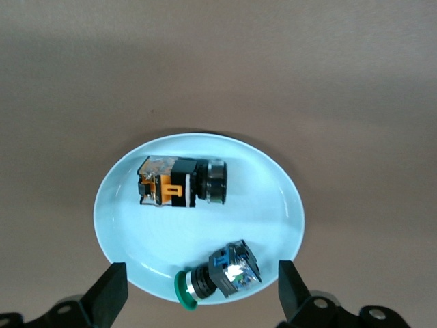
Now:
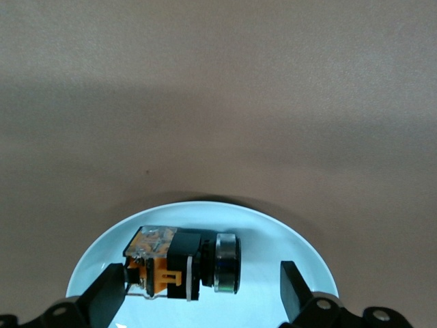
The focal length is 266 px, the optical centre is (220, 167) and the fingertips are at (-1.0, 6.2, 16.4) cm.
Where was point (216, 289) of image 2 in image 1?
[208, 201]
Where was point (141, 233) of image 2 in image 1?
[149, 160]
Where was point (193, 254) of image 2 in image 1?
[190, 172]
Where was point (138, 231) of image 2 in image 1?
[147, 159]
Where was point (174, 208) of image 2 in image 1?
[174, 140]
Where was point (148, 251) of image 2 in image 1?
[156, 170]
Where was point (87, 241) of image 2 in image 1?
[107, 167]
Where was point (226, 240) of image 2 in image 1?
[216, 165]
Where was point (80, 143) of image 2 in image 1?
[97, 87]
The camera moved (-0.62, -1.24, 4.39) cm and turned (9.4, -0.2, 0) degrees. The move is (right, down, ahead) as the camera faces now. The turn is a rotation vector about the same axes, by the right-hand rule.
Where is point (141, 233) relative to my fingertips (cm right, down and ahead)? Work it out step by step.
Match in image 1: (149, 160)
Lens distortion: small
With the camera's turn undone = (149, 160) rotated by (-9.4, 0.2, 0) degrees = (149, 204)
Parallax in y = 204 − 233 = -29 px
Pixels from centre = 204 − 167 = 37 px
Depth = (focal length × move down − pixels from centre × move ahead) / parallax = (266 × (-1.24) − 37 × 4.39) / (-29) = (-329.84 − 162.43) / (-29) = -492.27 / (-29) = 17.0 cm
Right of the camera = (x − centre x) × depth / focal length = (141 − 220) × 17.0 / 266 = -5.0 cm
Down from the camera = (y − centre y) × depth / focal length = (233 − 167) × 17.0 / 266 = 4.2 cm
From the fingertips = (right, down, depth) − fingertips = (-5.0, 4.2, 17.0) − (-1.0, 6.2, 16.4) = (-4.0, -2.0, 0.6) cm
Is that point where the fingertips would close? no
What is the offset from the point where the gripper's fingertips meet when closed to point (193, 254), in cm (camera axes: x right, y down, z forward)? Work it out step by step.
Match in image 1: (190, 172)
Lens distortion: small
With the camera's turn undone = (190, 172) rotated by (-9.4, 0.2, 0) degrees = (190, 216)
Parallax in y = 216 − 254 = -38 px
Pixels from centre = 216 − 167 = 49 px
Depth = (focal length × move down − pixels from centre × move ahead) / parallax = (266 × (-1.24) − 49 × 4.39) / (-38) = (-329.84 − 215.11) / (-38) = -544.95 / (-38) = 14.3 cm
Right of the camera = (x − centre x) × depth / focal length = (193 − 220) × 14.3 / 266 = -1.5 cm
Down from the camera = (y − centre y) × depth / focal length = (254 − 167) × 14.3 / 266 = 4.7 cm
From the fingertips = (right, down, depth) − fingertips = (-1.5, 4.7, 14.3) − (-1.0, 6.2, 16.4) = (-0.5, -1.5, -2.1) cm
Is that point where the fingertips would close? maybe
